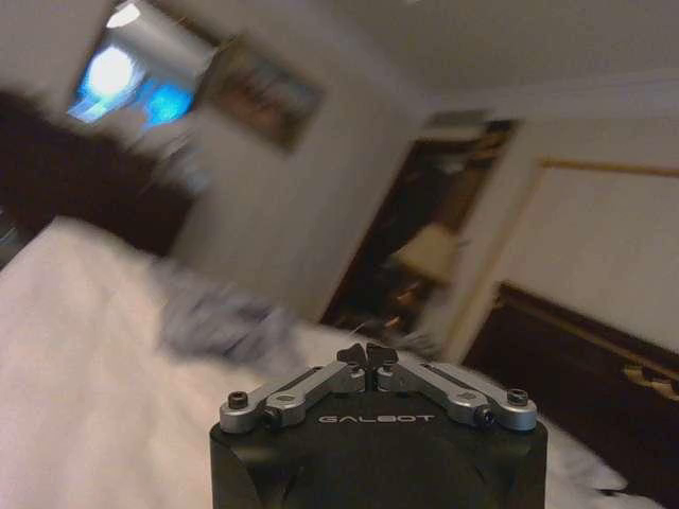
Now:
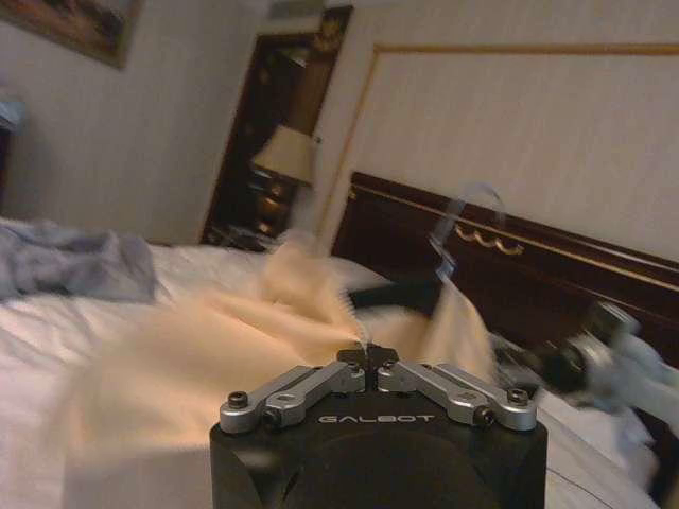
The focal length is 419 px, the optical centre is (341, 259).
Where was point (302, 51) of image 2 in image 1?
[456, 158]
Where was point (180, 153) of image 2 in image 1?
[321, 235]
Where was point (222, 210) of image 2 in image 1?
[347, 295]
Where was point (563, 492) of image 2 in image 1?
out of view
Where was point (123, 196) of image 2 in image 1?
[263, 267]
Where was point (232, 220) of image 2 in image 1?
[361, 305]
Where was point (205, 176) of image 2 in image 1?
[338, 260]
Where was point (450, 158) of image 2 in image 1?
[624, 285]
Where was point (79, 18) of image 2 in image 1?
[268, 115]
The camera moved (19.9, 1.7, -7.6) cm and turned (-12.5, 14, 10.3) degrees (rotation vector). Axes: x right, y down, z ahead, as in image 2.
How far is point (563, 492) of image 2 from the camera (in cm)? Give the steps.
Same point in image 1: out of view, so can't triangulate
Estimated depth ≈ 80.9 cm
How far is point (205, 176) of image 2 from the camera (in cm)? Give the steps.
Same point in image 1: (338, 260)
Lens distortion: small
With the camera's turn undone = (338, 260) rotated by (12.5, -14, -10.3) degrees = (224, 176)
Shift in x = 224 − 205 = 19 px
Pixels from centre = 224 − 341 = -117 px
Depth = (focal length × move right − pixels from centre × move ahead) / shift = (419 × 19.9 − (-117) × (-7.6)) / 19 = (8338.1 − 889.2) / 19 = 7448.9 / 19 = 392.0 cm
